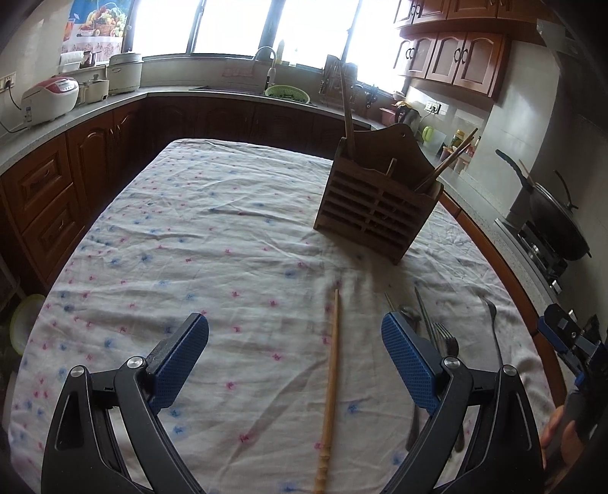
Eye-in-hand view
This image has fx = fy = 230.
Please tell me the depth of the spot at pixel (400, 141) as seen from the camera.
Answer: I'd estimate 0.28m.
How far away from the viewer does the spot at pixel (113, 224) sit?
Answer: That's 0.25m.
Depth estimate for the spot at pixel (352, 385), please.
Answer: Estimated at 0.18m.
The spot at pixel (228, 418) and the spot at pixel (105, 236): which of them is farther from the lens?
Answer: I think the spot at pixel (105, 236).
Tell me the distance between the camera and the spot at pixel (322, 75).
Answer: I'd say 1.46m.
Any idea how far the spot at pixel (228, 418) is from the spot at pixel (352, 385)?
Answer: Just about 0.11m.
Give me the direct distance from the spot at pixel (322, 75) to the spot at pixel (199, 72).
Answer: I'd say 0.97m.
